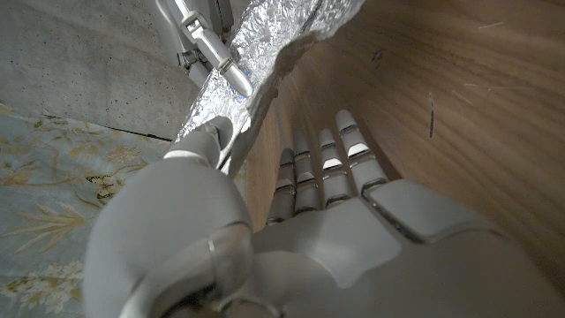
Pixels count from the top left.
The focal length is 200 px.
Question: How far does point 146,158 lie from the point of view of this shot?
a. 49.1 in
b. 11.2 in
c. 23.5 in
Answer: c

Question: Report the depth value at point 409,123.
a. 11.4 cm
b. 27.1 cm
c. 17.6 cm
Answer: c

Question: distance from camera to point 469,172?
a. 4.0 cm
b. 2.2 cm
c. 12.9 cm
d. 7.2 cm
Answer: c

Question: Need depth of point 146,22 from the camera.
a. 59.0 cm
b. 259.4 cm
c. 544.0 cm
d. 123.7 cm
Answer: a

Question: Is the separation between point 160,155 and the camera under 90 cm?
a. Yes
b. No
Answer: a

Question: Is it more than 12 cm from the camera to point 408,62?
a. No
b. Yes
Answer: b

